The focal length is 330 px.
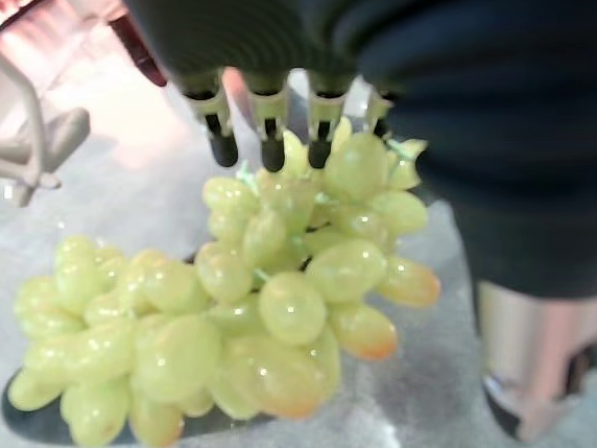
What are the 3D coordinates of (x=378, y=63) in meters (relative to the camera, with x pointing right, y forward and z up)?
(0.013, 0.055, 0.026)

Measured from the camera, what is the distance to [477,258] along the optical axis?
70 mm

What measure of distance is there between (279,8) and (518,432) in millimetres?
121

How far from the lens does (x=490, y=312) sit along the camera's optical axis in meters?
0.076

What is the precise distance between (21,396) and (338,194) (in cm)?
14.2

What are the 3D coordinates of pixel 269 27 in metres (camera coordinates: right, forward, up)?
(-0.005, 0.062, 0.036)

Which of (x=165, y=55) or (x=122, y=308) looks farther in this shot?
(x=122, y=308)

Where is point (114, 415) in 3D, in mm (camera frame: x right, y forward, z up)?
(-64, 111, -66)

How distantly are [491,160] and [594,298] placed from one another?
0.037 m

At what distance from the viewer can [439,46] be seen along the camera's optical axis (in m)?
0.048

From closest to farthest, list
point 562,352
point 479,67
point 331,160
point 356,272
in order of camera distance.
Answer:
point 479,67 < point 562,352 < point 356,272 < point 331,160

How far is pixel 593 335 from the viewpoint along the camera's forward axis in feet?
0.223

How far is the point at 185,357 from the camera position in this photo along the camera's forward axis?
0.336 ft

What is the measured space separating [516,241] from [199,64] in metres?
0.074

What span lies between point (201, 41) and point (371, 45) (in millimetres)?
34

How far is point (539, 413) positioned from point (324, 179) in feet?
0.351

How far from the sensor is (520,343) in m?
0.074

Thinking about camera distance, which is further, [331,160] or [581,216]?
[331,160]

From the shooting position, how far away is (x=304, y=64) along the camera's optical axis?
77 mm

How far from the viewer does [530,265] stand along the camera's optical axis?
0.062 metres

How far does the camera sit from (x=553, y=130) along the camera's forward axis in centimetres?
4.7

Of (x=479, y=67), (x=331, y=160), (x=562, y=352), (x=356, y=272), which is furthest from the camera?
(x=331, y=160)

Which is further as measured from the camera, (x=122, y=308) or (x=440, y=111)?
(x=122, y=308)
